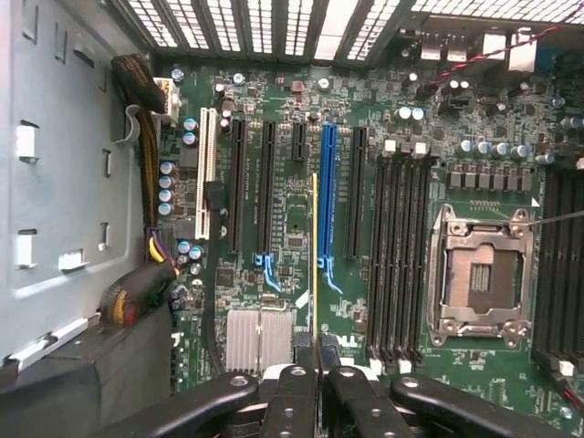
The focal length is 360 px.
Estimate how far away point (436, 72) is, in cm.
25.1
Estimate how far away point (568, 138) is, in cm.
25.9
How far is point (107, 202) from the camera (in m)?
0.191
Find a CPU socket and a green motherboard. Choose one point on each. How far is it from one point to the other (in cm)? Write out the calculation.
CPU socket: at (481, 259), depth ≈ 25.6 cm
Green motherboard: at (487, 187), depth ≈ 25.1 cm
Offset across the image ≈ 5.1 cm
Depth offset = 25.6 - 25.1 = 0.5 cm
Straight-line distance = √(offset across the image² + depth offset²) = √(5.1² + 0.5²) = 5.1 cm
